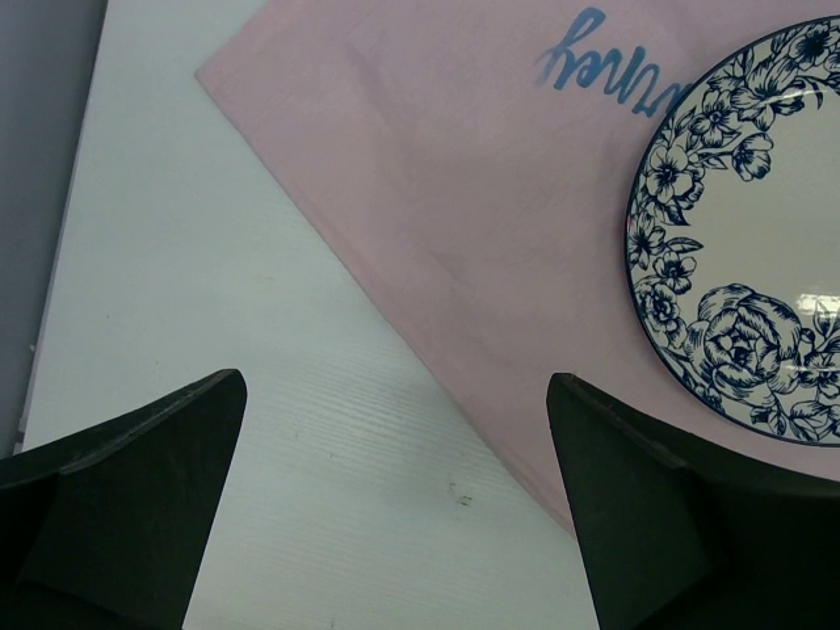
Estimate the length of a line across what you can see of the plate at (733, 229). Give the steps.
Real size ~ 18.7 cm
Opposite edges: (732, 55), (732, 419)
Size in the image = 419 - 55 = 364 px
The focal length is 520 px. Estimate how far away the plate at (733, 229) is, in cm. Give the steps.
Distance from the camera = focal length * real size / size in the image = 520 * 18.7 / 364 = 26.7 cm
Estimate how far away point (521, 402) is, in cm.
29.5
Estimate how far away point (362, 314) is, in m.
0.303
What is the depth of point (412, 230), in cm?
29.5
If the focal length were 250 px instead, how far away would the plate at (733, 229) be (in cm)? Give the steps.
Distance from the camera = focal length * real size / size in the image = 250 * 18.7 / 364 = 12.8 cm
